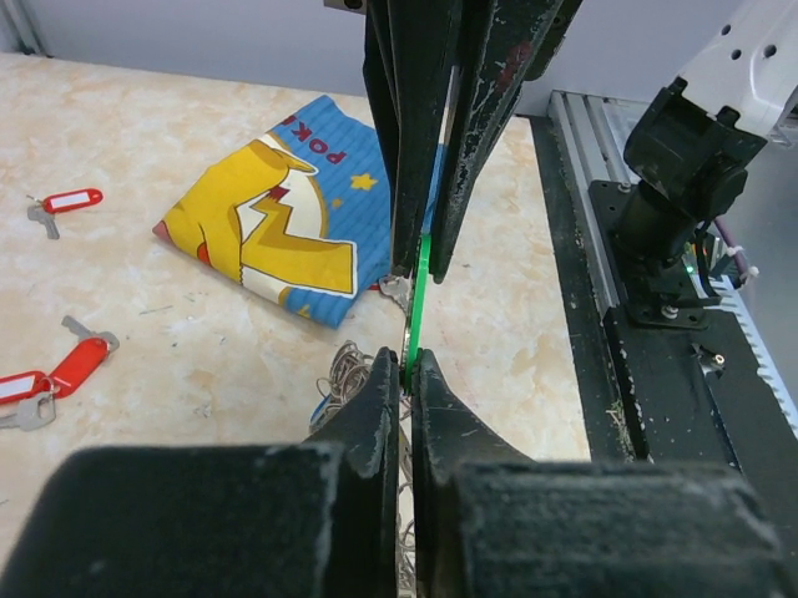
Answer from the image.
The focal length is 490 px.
**Question:** Keeping the cloth at <289, 217> where it is, which way must the bare silver key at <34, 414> be moved to reach it, right or left?
**Answer:** right

**Question:** Should the bare silver key go down or up in the frame in order to reach the cloth at <289, 217>?
**Answer:** up

